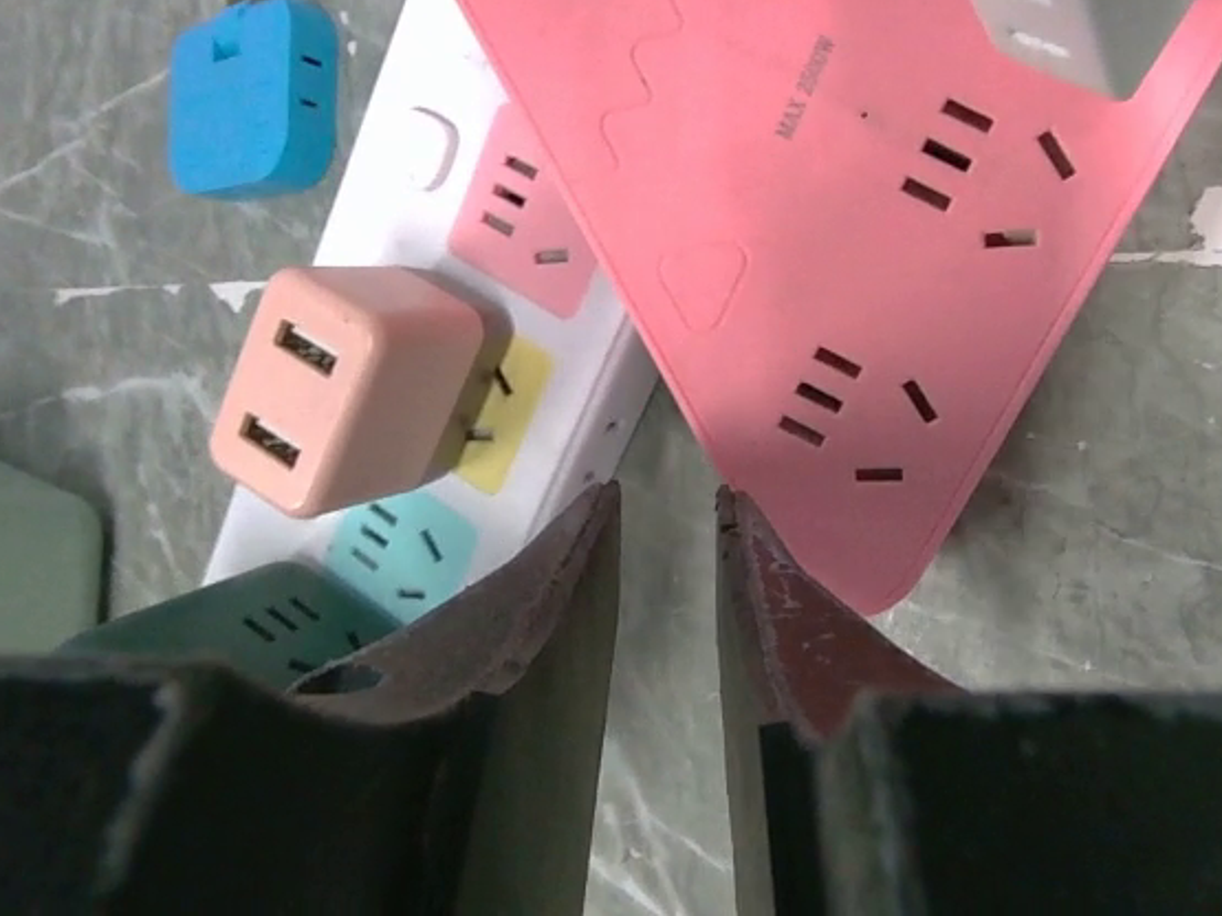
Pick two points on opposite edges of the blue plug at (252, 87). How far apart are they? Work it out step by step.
Actual size ≈ 5.8 cm
Opposite edges: (252, 1), (252, 197)
Apparent size = 197 - 1 = 196 px
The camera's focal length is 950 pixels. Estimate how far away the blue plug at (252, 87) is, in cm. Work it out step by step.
Depth = focal length * actual size / apparent size = 950 * 5.8 / 196 = 28.1 cm
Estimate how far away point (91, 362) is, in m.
0.36
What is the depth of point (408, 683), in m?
0.07
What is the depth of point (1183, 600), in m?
0.16
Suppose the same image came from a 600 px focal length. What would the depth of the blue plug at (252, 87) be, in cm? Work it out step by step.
Depth = focal length * actual size / apparent size = 600 * 5.8 / 196 = 17.8 cm
